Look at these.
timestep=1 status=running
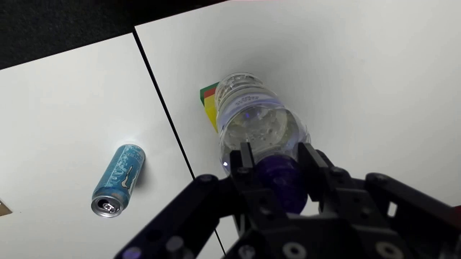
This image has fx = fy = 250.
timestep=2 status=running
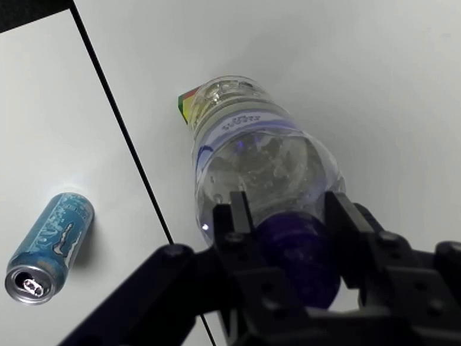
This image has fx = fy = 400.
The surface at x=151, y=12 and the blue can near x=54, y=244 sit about 29.7cm from each other.
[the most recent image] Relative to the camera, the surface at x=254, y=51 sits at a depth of 51.4cm.
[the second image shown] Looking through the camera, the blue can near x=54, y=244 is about 45.7cm away.
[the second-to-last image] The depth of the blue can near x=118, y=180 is 46.2cm.
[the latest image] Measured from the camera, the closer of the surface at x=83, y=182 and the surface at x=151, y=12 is the surface at x=151, y=12.
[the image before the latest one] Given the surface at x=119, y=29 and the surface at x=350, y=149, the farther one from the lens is the surface at x=119, y=29.
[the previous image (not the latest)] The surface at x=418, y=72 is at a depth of 55.1cm.
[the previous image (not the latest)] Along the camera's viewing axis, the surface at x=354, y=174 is 68.2cm out.
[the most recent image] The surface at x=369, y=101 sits 55.8cm from the camera.
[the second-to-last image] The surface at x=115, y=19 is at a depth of 110.1cm.
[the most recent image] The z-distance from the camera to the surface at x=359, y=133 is 57.6cm.
